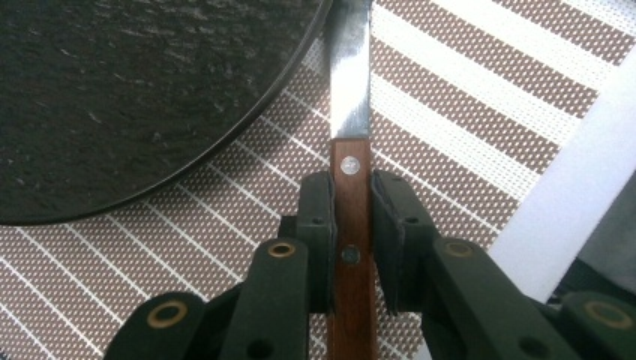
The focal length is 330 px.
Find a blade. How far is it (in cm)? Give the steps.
Position in the image: (350, 29)
Edges: (330, 68), (369, 69)
Apparent size = √((369 - 330)² + (69 - 68)²) = 39 px
Physical size ≈ 1.3 cm
Depth = focal length · physical size / apparent size = 330 · 1.3 / 39 = 11.0 cm
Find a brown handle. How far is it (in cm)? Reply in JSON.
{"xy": [351, 342], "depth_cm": 8.7}
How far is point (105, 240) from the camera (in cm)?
12.2
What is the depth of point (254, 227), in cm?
11.7
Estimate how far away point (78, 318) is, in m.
0.120
